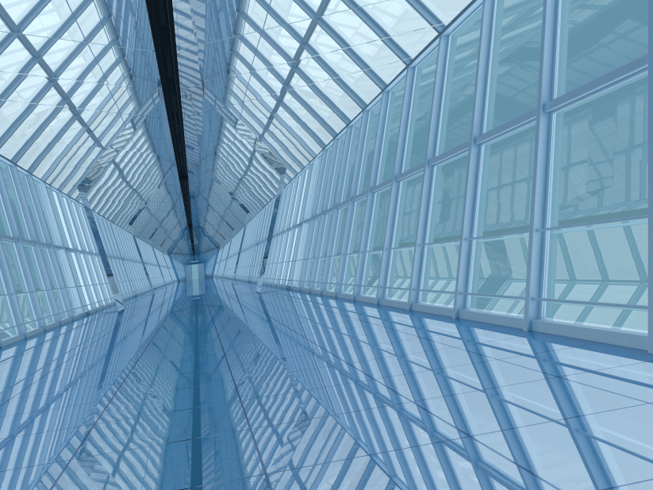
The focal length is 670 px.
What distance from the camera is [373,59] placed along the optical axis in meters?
11.9

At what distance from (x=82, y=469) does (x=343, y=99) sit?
1181 centimetres

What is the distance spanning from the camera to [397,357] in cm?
657

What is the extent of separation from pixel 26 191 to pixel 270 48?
1122 inches

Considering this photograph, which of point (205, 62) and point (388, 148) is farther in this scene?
point (388, 148)

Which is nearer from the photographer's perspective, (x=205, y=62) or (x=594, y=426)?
(x=594, y=426)

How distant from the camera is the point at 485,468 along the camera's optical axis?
10.6 feet

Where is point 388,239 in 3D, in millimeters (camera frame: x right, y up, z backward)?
(1165, 118, -13198)

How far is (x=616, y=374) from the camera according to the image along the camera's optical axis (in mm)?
4711

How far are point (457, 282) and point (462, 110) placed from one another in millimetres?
25899

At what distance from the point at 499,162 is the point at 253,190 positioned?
12.3 metres

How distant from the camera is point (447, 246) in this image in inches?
1131

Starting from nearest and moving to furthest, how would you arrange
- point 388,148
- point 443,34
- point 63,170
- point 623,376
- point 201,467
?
point 201,467, point 623,376, point 443,34, point 63,170, point 388,148

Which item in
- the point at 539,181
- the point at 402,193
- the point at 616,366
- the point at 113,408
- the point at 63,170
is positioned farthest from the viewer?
the point at 402,193

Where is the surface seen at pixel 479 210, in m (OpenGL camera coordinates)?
(6.91, 1.55, -31.24)

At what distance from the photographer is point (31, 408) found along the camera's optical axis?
6260 millimetres

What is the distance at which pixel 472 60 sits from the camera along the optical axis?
36.1 meters

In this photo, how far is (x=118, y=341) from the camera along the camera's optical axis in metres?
12.0

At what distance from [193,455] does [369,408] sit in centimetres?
113

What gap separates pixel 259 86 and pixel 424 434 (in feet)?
27.3

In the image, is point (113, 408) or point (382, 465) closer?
point (382, 465)

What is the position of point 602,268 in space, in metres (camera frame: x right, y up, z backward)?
(14.68, -1.12, -37.66)

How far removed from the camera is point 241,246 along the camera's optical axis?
4421 centimetres
